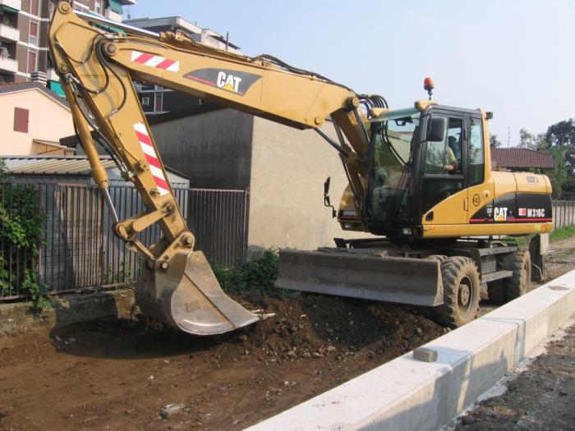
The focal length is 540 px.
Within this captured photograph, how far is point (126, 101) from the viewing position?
582 centimetres

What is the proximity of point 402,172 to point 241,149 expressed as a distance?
14.5ft

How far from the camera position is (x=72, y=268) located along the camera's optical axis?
314 inches

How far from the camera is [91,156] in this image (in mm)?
5746

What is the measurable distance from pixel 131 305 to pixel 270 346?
255 cm

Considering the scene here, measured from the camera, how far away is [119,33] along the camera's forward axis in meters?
5.99

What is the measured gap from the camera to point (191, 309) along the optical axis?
232 inches

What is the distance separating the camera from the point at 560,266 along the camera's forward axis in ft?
49.8

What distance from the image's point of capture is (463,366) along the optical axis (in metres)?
4.33

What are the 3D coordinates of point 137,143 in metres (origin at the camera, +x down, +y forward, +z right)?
(-0.79, 5.88, -1.63)

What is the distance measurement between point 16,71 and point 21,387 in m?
53.1

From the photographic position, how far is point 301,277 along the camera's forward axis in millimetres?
7863

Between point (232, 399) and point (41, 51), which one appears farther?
point (41, 51)

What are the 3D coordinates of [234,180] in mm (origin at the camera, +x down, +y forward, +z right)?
(-733, 11242, -1100)

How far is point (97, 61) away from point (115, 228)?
5.78 ft

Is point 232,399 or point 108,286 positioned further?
point 108,286

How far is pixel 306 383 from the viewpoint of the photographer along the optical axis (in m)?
5.44

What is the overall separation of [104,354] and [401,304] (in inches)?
148

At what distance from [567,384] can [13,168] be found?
10.1 m

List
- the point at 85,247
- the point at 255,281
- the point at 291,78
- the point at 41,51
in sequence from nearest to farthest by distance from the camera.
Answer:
the point at 291,78
the point at 85,247
the point at 255,281
the point at 41,51

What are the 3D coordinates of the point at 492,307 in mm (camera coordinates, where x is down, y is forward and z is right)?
(1615, 9508, 3599)

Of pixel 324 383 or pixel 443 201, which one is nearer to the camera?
pixel 324 383

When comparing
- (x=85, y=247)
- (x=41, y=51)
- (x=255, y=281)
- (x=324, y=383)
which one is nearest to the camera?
(x=324, y=383)
